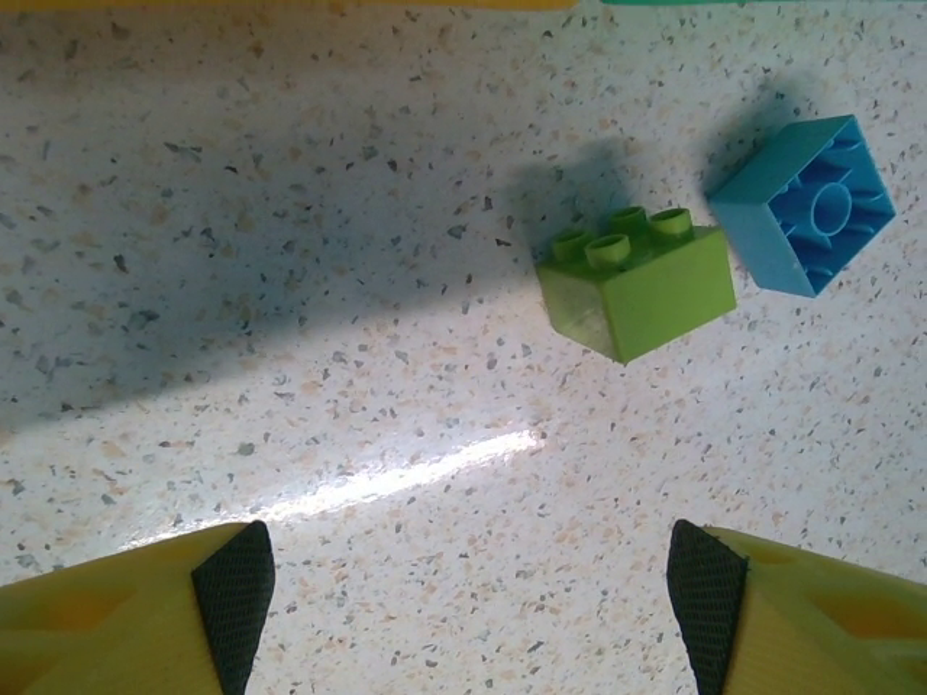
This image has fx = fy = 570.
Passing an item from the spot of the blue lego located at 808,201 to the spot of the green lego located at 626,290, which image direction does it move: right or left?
Left

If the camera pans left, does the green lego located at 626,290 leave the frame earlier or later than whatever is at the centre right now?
Earlier

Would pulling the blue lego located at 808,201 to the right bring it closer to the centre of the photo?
No

